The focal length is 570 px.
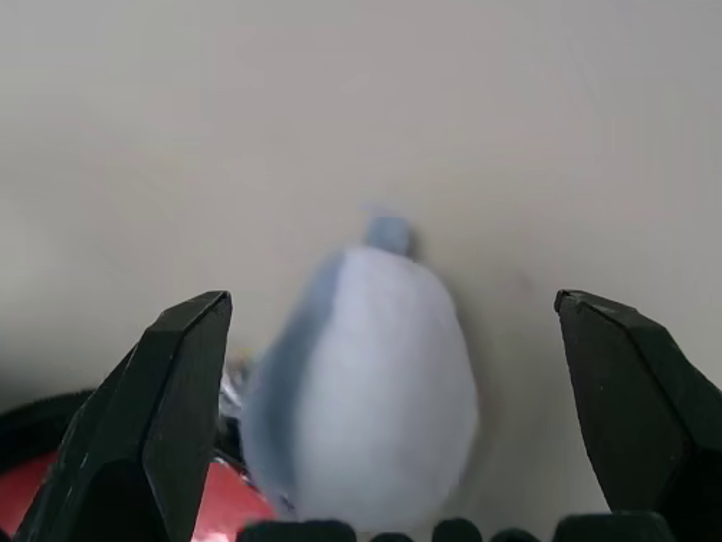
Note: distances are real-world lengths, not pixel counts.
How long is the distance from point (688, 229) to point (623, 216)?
26mm

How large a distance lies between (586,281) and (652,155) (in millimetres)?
63

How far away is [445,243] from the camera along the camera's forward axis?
0.216 metres

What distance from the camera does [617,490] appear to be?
0.094m

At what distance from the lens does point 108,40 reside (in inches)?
9.08

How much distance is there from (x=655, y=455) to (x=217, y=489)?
0.140 meters

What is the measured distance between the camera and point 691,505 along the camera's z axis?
79 mm

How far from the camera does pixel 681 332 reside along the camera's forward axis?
0.212 meters

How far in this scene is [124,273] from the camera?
0.671ft

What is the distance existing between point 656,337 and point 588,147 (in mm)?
157

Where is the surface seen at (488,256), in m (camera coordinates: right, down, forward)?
(0.048, -0.005, 0.215)

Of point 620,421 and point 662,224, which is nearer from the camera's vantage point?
point 620,421

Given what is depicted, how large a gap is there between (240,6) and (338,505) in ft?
0.661

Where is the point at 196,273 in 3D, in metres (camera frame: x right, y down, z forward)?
(-0.060, 0.001, 0.206)

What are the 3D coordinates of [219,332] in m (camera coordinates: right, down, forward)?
(-0.028, 0.012, 0.112)

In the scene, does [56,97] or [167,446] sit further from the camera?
[56,97]

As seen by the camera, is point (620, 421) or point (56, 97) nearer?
point (620, 421)

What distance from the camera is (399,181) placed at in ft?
0.727

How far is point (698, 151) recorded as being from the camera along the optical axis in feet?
0.768

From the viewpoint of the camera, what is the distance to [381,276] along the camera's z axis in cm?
19.7
